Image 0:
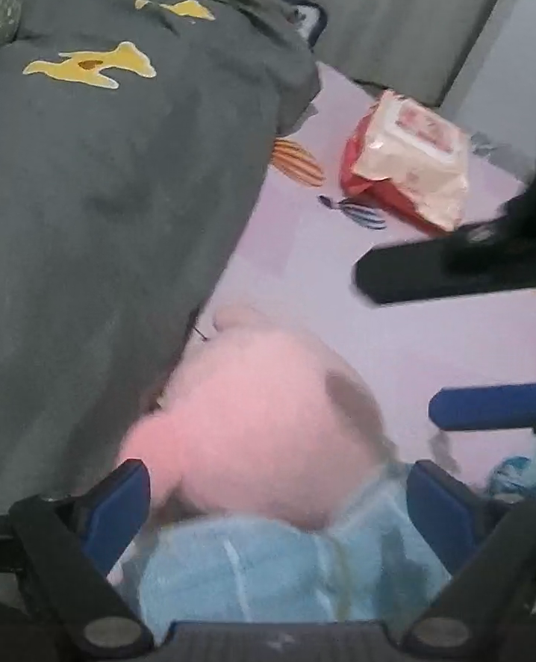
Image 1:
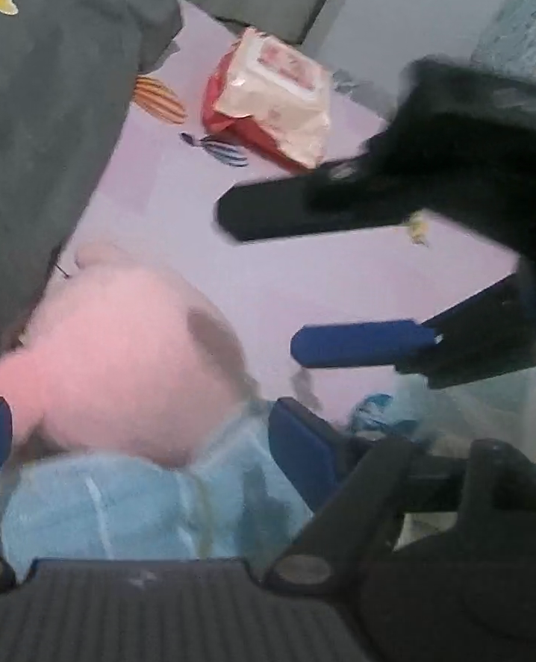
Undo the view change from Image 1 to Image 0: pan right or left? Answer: right
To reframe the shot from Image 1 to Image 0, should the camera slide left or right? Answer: left
